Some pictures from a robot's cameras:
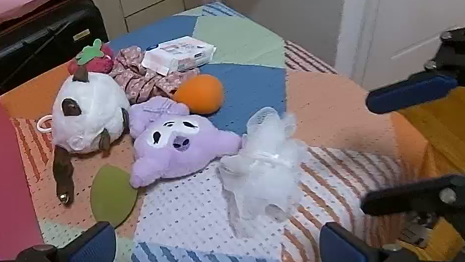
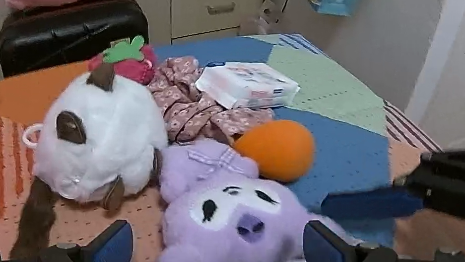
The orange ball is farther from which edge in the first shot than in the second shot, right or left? Right
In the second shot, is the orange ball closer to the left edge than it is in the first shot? No
